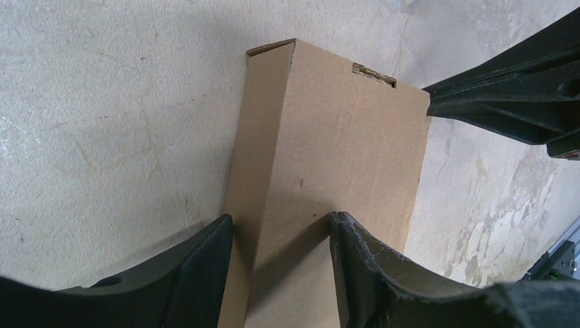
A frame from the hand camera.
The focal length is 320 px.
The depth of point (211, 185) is 16.7 cm.
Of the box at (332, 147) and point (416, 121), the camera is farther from point (416, 121).
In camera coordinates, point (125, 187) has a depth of 14.6 cm.
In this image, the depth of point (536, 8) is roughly 32.4 cm.
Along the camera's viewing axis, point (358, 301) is 8.3 cm out.
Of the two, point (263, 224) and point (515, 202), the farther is point (515, 202).
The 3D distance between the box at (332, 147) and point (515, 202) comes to 34.3 cm.
